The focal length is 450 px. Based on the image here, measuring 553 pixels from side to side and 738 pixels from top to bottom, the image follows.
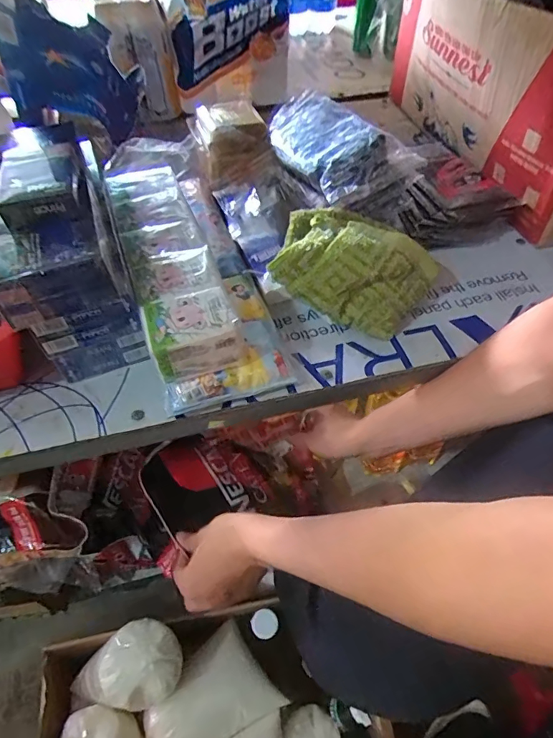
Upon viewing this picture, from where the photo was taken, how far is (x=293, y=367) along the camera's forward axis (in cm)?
42.8

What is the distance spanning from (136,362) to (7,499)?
0.213 m

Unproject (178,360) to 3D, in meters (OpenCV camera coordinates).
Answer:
(-0.081, -0.007, 0.377)

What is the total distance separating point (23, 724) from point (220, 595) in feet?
1.939

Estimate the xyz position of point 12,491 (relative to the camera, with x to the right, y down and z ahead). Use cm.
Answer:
(-28.3, 13.1, 48.6)

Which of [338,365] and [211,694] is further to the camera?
[211,694]

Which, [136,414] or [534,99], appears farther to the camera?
[534,99]

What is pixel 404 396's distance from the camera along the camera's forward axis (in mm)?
484

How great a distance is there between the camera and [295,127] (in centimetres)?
55.6

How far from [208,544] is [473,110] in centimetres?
62.2

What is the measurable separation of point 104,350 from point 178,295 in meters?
0.090

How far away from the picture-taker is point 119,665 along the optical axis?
531 mm

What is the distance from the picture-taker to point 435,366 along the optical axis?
0.457 metres

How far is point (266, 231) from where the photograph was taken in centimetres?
55.8

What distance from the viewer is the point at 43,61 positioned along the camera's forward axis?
0.448 m

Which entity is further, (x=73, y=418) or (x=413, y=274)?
(x=413, y=274)

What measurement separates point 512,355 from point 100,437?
0.371 m

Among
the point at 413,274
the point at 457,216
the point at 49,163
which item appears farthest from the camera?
the point at 457,216

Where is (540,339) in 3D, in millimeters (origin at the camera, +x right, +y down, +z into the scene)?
(219, -25, 376)

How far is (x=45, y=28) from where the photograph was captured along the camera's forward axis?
1.237 ft

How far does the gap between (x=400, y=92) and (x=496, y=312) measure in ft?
1.756

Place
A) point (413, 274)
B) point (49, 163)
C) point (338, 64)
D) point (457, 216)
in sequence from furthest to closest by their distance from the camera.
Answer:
point (338, 64) > point (457, 216) > point (413, 274) > point (49, 163)

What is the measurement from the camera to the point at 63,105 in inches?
21.88
